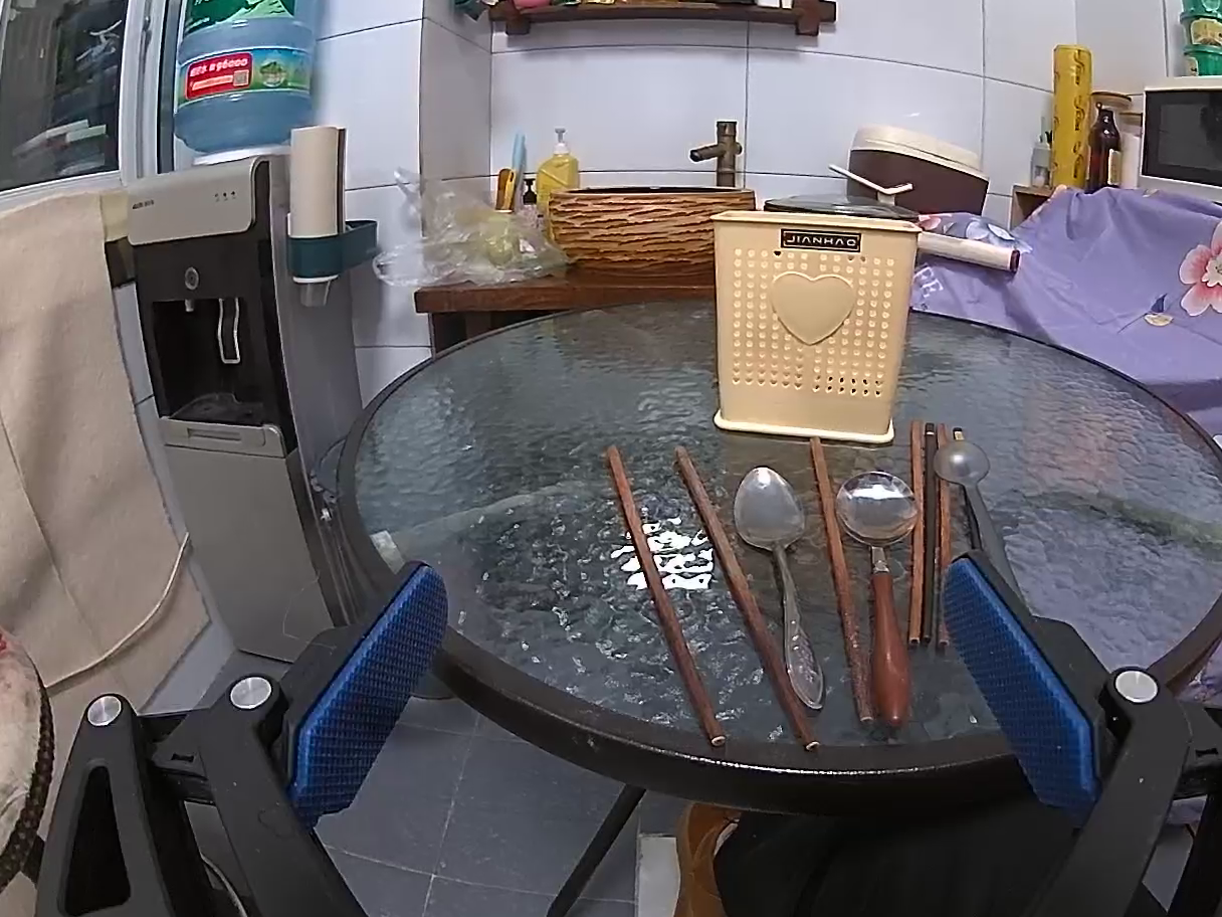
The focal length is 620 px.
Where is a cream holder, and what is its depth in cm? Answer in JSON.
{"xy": [813, 337], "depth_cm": 42.1}
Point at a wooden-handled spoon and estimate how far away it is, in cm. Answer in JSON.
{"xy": [878, 509], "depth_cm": 31.7}
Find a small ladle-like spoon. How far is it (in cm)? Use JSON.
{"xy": [960, 461], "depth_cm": 36.7}
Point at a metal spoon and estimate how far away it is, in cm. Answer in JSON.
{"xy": [771, 522], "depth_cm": 31.6}
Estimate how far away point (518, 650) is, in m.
0.239
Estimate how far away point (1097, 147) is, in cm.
104.8
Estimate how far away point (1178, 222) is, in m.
0.811
